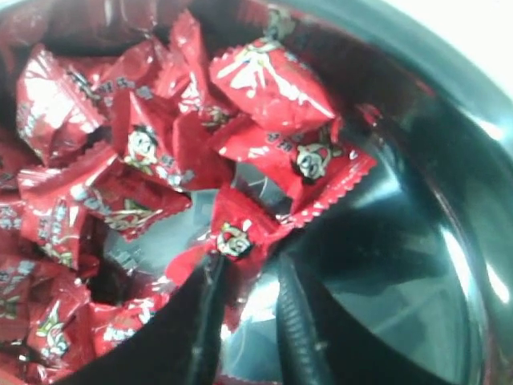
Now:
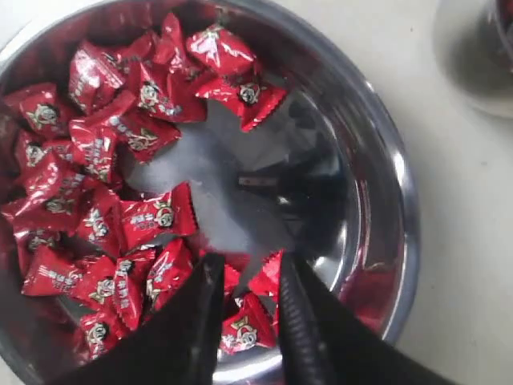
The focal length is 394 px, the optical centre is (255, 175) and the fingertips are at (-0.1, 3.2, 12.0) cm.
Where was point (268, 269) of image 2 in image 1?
out of view
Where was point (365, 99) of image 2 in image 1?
out of view
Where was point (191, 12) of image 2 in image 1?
[223, 10]
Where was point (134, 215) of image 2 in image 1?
[109, 326]
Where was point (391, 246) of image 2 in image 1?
out of view
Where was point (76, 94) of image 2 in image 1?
[26, 133]
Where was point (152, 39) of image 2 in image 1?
[155, 52]
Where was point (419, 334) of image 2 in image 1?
out of view
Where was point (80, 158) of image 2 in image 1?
[33, 231]
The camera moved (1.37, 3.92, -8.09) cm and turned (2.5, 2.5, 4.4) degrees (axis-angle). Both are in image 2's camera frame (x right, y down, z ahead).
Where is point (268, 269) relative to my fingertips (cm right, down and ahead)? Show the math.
Same point in image 1: out of view, so can't triangulate
Depth ≈ 20.6 cm
Right of the camera = (x - centre x) * depth / focal length = (268 - 255) * 20.6 / 394 = 0.7 cm
Down from the camera = (y - centre y) * depth / focal length = (269 - 175) * 20.6 / 394 = 4.9 cm
Offset = (right, down, depth) - fingertips = (0.7, 4.9, 20.6) - (-0.1, 3.2, 12.0) = (0.8, 1.7, 8.6) cm
Is that point where the fingertips would close? no
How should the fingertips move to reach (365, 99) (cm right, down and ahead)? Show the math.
Same point in image 1: out of view, so can't triangulate
Depth ≈ 15.9 cm
Right of the camera = (x - centre x) * depth / focal length = (365 - 255) * 15.9 / 394 = 4.4 cm
Down from the camera = (y - centre y) * depth / focal length = (99 - 175) * 15.9 / 394 = -3.1 cm
Offset = (right, down, depth) - fingertips = (4.4, -3.1, 15.9) - (-0.1, 3.2, 12.0) = (4.5, -6.3, 3.9) cm
Is that point where the fingertips would close? no
